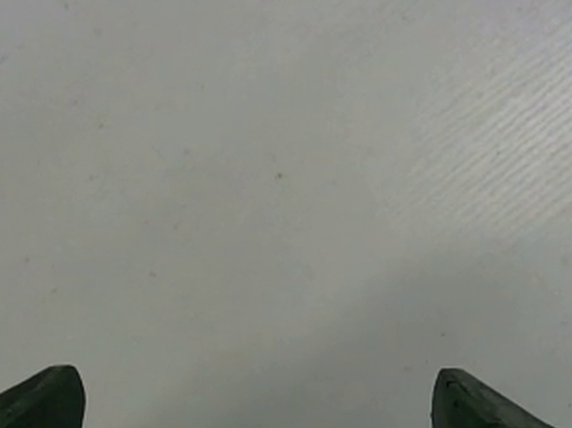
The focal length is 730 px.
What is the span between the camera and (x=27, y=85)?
12.18 inches

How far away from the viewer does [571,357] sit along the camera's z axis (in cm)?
25.2

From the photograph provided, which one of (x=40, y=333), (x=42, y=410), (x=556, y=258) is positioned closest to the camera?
(x=42, y=410)

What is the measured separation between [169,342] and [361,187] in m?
0.10

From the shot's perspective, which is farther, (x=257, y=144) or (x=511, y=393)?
(x=257, y=144)

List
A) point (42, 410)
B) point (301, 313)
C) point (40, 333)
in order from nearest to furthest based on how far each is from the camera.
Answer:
point (42, 410) < point (301, 313) < point (40, 333)

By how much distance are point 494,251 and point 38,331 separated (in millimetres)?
189

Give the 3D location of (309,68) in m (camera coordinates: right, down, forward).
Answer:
(0.009, -0.054, 0.279)

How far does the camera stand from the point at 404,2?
0.27 m

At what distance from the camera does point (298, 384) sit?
0.906ft

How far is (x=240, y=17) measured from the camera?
0.29m

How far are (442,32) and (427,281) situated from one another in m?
0.09

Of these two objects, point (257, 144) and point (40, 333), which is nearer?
point (257, 144)

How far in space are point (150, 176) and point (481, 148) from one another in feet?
0.42

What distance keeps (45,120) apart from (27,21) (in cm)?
4.2

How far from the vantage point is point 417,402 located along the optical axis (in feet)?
0.87

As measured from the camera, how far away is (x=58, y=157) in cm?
30.5

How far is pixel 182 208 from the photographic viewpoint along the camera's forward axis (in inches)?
11.44

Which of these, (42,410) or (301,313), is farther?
(301,313)

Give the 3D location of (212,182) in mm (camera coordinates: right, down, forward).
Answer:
(-29, -12, 288)

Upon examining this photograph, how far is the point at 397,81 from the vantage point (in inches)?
10.67

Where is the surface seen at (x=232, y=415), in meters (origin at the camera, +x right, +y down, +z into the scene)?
(-0.021, 0.080, 0.283)

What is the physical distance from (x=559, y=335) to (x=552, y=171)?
5.8cm
